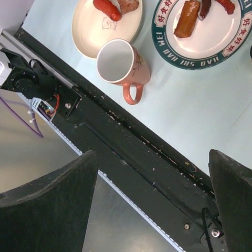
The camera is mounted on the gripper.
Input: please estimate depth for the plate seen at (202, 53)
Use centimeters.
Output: 44.0 centimetres, roughly.
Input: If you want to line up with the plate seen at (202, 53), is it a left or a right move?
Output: That's right.
